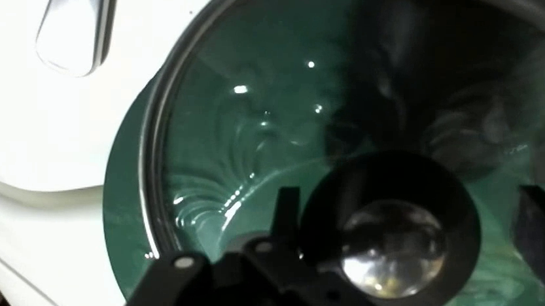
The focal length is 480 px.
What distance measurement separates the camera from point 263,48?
0.17 m

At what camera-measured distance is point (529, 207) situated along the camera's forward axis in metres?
0.15

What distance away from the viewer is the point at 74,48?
0.651ft

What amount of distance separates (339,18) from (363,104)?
31 mm

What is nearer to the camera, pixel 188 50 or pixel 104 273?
pixel 188 50

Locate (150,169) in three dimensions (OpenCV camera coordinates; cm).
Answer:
(-4.9, 0.6, 20.0)

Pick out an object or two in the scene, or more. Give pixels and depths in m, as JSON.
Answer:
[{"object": "round black knob", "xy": [326, 206], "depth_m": 0.140}]

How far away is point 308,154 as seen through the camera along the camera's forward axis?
0.18 meters

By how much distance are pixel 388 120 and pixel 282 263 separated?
81 mm

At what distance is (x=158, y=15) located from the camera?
0.19 meters

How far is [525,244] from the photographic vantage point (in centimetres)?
15.1

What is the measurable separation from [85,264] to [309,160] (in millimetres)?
154

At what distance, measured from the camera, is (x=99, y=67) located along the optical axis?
203 millimetres

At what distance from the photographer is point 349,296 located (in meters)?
0.09

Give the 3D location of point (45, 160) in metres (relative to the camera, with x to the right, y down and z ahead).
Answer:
(-0.105, 0.003, 0.238)

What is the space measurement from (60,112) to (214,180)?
7.7 cm

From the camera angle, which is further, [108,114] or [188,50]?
[108,114]

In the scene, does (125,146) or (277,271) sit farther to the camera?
(125,146)
